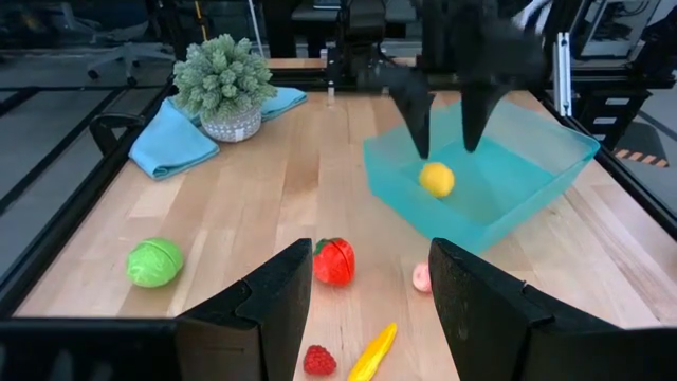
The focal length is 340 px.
pre-approach gripper alignment for the green fruit = Left 193 mm, down 118 mm
forward reach from fingertips to the green fruit = 194 mm
the yellow lemon offset from the fingertips along pointing direction = 313 mm
